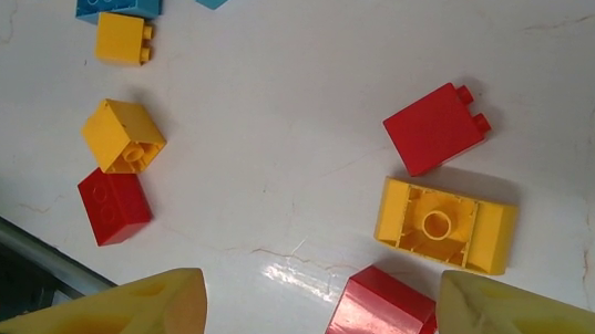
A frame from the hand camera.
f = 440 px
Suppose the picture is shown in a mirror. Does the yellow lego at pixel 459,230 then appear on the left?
Yes
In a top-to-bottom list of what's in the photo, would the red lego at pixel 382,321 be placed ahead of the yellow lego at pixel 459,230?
No
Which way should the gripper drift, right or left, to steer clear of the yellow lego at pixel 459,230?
Left
